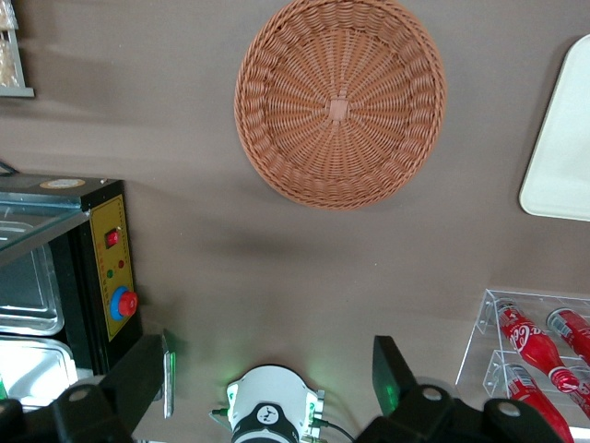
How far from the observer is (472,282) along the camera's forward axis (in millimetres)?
637

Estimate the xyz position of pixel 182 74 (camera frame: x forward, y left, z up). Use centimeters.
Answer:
(54.4, 17.5, 23.2)

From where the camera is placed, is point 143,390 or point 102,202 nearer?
point 143,390

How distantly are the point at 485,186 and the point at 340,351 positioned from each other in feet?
1.309

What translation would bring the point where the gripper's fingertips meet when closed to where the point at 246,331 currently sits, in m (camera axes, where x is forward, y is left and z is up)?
(0.533, 0.087, -0.153)

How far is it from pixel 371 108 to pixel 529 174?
27.5 cm

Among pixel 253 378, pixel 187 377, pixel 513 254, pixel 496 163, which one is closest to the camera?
pixel 496 163

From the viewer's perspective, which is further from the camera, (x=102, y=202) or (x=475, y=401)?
(x=475, y=401)

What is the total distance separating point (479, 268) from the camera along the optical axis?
2.055 feet

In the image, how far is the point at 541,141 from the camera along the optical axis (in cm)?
54.7

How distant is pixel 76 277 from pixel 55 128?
0.255 m

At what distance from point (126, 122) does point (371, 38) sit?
0.399 meters

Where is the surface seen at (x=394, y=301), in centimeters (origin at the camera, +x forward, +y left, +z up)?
(65.8, -17.8, -13.8)

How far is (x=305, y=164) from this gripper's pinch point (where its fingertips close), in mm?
433

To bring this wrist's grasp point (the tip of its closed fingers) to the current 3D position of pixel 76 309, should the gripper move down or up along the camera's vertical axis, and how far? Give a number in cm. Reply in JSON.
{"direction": "down", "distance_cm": 7.4}

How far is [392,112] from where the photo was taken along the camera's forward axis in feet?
1.757

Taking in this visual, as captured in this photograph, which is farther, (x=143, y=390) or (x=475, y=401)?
(x=475, y=401)

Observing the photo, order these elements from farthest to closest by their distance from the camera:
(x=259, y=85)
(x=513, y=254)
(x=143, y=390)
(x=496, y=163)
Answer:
(x=513, y=254) > (x=496, y=163) > (x=259, y=85) > (x=143, y=390)

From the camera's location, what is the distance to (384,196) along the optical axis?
0.536m

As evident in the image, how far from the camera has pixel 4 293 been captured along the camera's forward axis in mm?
574

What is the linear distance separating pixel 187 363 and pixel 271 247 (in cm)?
31.7

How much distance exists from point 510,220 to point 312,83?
396 mm

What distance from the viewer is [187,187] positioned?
0.605 m

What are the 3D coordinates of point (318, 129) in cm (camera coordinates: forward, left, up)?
(55.1, -3.2, 14.9)

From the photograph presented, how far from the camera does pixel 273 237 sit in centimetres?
62.7

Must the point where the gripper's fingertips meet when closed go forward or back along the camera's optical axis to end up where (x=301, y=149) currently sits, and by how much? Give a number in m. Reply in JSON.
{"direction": "forward", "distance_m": 0.399}

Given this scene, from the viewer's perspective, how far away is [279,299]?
2.194 feet
